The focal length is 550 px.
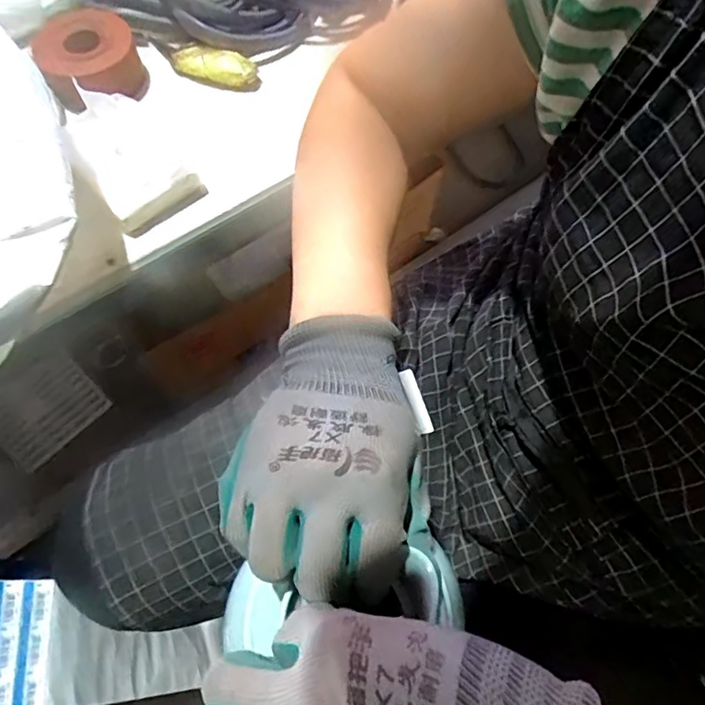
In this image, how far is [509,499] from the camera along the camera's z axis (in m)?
0.408

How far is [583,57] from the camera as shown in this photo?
0.820 feet

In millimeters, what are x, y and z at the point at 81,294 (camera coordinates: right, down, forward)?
(-249, -53, 503)

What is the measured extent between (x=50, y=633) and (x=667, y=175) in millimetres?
597

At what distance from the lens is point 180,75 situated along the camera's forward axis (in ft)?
2.026

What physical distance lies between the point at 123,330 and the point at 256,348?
10.31 inches

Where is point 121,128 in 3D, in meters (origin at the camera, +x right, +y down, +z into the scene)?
(-0.247, -0.239, 0.583)

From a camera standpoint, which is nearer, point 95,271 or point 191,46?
point 95,271

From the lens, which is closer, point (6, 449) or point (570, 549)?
point (570, 549)

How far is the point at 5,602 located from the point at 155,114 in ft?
1.701

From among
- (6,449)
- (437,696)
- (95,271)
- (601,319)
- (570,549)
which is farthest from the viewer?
(6,449)

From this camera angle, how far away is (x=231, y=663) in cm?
21.6

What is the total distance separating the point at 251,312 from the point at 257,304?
0.059 ft

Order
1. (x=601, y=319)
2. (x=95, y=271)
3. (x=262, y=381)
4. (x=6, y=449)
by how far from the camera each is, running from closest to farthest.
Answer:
(x=601, y=319)
(x=262, y=381)
(x=95, y=271)
(x=6, y=449)

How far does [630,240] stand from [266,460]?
0.666 feet

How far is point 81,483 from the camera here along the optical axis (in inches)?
35.17

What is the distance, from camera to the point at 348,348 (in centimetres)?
29.3

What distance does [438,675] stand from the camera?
0.192m

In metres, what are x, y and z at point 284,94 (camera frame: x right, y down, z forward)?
(-0.083, -0.314, 0.666)

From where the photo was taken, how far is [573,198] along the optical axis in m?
0.286

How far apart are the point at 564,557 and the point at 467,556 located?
0.321 feet

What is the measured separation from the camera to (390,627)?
0.674 feet

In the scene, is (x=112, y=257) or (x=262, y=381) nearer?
(x=262, y=381)
